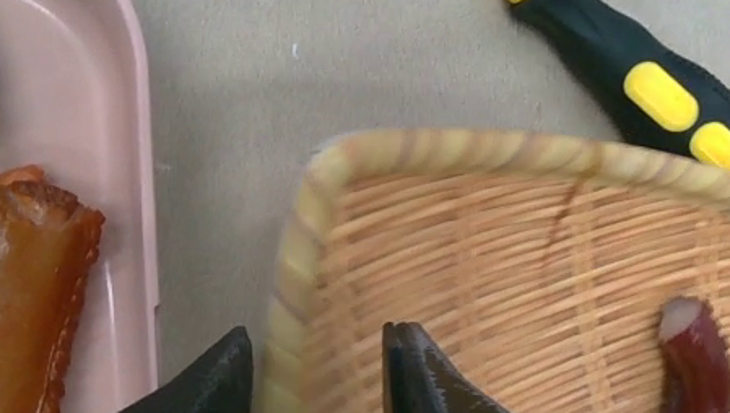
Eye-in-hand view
Need depth of pixel 256,160 from the camera. I need it in centimetres. Digits only. 18.4
quick check: pixel 631,117 or pixel 96,309 closer to cam? pixel 96,309
distance pixel 208,91 and pixel 314,28
I need it in centimetres. Digits only. 3.4
Depth-wise, which is further back, pixel 314,28 or pixel 192,386? pixel 314,28
What's the length of the vector from pixel 631,117 to pixel 96,309 (centimetres)? Digits only. 15.9
How far is pixel 621,262 from where the picture was taken (centimetres)? Digits only. 19.3
How far away from the viewer does pixel 208,91 sit (centimetres)? Digits only. 18.0
